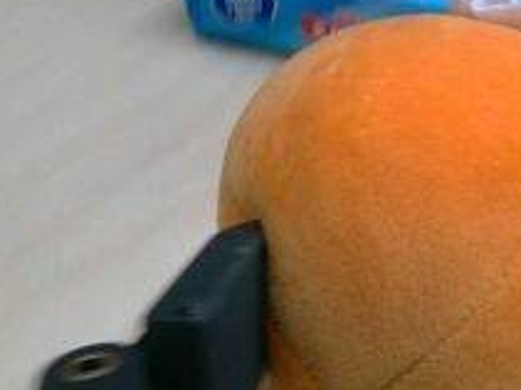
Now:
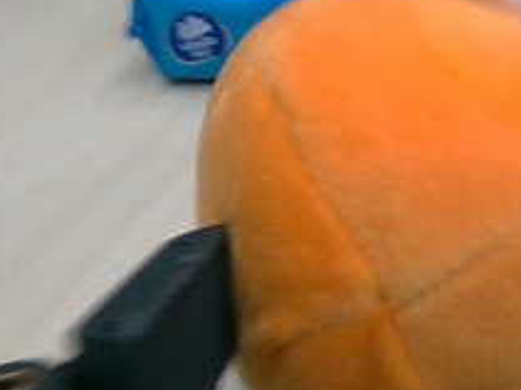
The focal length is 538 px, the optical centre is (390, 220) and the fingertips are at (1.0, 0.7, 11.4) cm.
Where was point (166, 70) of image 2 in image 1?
[203, 25]
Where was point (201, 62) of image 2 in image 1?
[243, 20]
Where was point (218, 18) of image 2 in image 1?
out of view
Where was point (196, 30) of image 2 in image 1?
out of view
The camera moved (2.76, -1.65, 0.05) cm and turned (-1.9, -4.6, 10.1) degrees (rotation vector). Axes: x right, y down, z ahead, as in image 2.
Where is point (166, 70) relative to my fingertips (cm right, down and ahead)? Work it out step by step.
Match in image 1: (203, 25)
Lens distortion: small
Corrected for the turn = (203, 25) rotated by (1.9, 4.6, -10.1) degrees = (216, 42)
Parallax in x = 216 - 166 = 50 px
Pixels from centre = 216 - 390 = -174 px
Depth = (focal length × move right - pixels from centre × move ahead) / parallax = (538 × 2.76 - (-174) × 0.05) / 50 = (1484.88 - (-8.7)) / 50 = 1493.58 / 50 = 29.9 cm
Right of the camera = (x - centre x) × depth / focal length = (166 - 390) × 29.9 / 538 = -12.4 cm
Down from the camera = (y - centre y) × depth / focal length = (70 - 220) × 29.9 / 538 = -8.3 cm
From the fingertips = (right, down, depth) - fingertips = (-12.4, -8.3, 29.9) - (1.0, 0.7, 11.4) = (-13.4, -9.0, 18.5) cm
Between the fingers? no
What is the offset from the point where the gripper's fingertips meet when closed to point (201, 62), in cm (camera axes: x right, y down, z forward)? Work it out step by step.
Match in image 1: (243, 20)
Lens distortion: small
Corrected for the turn = (243, 20) rotated by (1.9, 4.6, -10.1) degrees = (253, 29)
Parallax in x = 253 - 201 = 52 px
Pixels from centre = 253 - 390 = -137 px
Depth = (focal length × move right - pixels from centre × move ahead) / parallax = (538 × 2.76 - (-137) × 0.05) / 52 = (1484.88 - (-6.85)) / 52 = 1491.73 / 52 = 28.7 cm
Right of the camera = (x - centre x) × depth / focal length = (201 - 390) × 28.7 / 538 = -10.1 cm
Down from the camera = (y - centre y) × depth / focal length = (62 - 220) × 28.7 / 538 = -8.4 cm
From the fingertips = (right, down, depth) - fingertips = (-10.1, -8.4, 28.7) - (1.0, 0.7, 11.4) = (-11.1, -9.1, 17.3) cm
Between the fingers? no
